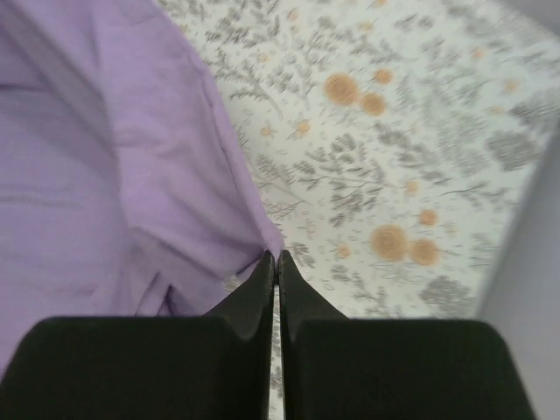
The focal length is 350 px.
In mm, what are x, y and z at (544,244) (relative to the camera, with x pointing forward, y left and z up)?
(372, -289, -34)

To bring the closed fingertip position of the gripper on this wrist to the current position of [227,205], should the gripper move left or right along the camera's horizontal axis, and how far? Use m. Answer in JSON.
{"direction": "left", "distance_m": 0.034}

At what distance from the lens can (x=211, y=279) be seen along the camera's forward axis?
9.03 inches

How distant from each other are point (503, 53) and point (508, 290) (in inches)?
11.58

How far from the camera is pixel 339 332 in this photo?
0.033 metres

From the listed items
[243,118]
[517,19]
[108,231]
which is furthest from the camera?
[517,19]

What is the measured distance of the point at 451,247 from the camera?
375 mm

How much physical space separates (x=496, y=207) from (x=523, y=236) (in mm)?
45

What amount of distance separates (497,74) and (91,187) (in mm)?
477

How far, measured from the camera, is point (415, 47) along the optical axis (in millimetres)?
415

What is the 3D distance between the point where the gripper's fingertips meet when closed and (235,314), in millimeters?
69

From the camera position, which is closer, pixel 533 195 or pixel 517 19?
pixel 533 195

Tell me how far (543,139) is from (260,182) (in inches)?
13.81

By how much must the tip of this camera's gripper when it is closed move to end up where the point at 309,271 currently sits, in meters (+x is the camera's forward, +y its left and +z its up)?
(0.203, -0.031, -0.040)

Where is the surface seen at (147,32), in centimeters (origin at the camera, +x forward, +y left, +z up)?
(26.9, 10.5, 14.3)

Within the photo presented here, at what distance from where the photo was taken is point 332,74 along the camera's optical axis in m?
0.395

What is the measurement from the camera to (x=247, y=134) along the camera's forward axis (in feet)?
1.213

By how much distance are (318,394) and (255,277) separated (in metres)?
0.080

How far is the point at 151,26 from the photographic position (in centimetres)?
27.1

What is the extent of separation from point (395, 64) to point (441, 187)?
6.18 inches

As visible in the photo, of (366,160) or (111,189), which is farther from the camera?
(366,160)

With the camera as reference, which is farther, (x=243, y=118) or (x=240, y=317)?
(x=243, y=118)

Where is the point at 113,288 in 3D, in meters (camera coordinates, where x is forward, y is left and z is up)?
(0.273, 0.134, -0.060)

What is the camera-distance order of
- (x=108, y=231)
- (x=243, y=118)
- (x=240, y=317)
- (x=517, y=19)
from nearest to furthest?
(x=240, y=317)
(x=108, y=231)
(x=243, y=118)
(x=517, y=19)

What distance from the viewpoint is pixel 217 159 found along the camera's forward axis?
0.765 ft

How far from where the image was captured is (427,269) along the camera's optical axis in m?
0.368

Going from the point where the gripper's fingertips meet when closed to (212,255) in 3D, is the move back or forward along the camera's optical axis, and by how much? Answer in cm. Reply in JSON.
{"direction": "forward", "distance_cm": 7.4}
